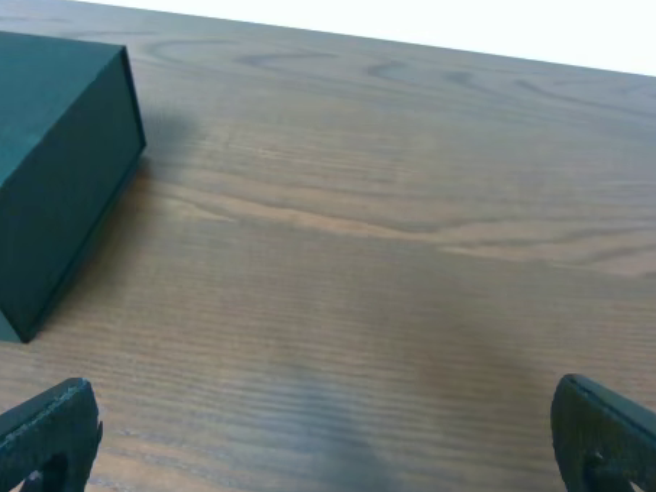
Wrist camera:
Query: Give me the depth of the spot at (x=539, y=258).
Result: Roughly 0.327m
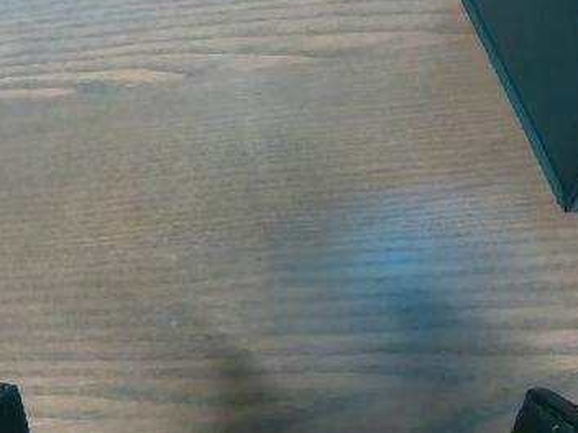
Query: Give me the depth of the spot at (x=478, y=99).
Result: Roughly 0.267m
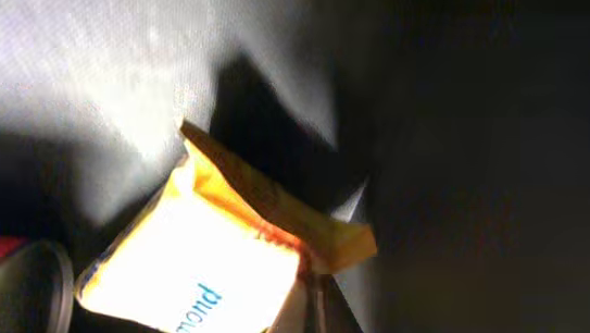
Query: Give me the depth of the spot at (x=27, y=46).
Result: Roughly 0.083m
